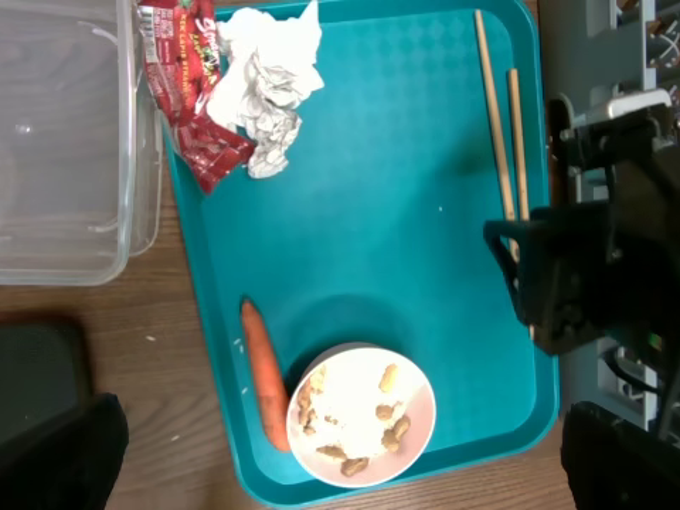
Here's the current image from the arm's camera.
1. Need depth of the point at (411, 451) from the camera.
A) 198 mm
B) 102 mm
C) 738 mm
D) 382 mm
D
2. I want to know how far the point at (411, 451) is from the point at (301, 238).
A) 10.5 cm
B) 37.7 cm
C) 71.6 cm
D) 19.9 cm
D
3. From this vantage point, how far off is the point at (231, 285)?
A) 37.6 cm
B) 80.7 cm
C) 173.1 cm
A
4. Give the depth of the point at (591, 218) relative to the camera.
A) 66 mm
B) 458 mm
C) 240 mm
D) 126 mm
C
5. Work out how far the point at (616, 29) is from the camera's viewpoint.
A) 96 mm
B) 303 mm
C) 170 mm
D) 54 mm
B
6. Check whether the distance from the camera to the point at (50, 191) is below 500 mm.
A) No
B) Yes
B
